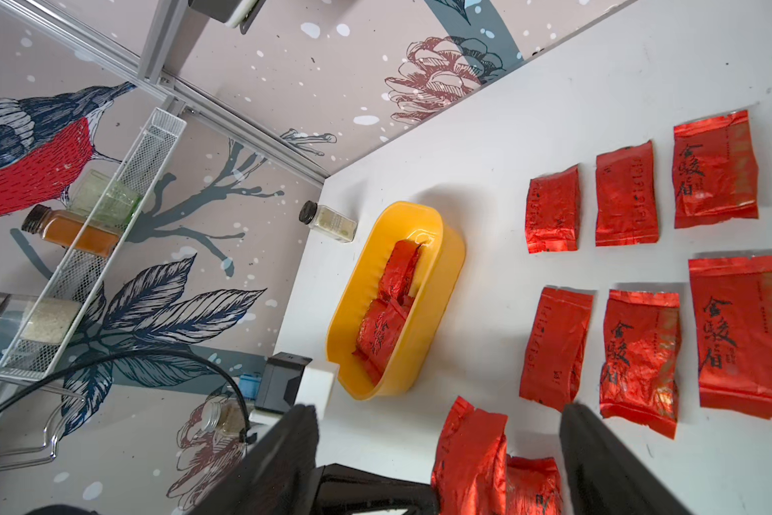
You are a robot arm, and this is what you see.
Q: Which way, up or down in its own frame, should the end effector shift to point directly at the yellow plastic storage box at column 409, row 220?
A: down
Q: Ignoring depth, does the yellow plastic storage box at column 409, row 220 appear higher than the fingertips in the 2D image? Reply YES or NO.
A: YES
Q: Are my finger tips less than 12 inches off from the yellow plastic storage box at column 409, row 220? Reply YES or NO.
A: NO
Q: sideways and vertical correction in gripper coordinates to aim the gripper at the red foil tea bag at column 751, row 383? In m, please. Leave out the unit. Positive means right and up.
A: [0.21, -0.10]
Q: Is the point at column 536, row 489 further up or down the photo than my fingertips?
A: down
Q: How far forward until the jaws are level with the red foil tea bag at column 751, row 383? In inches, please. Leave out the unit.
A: 4
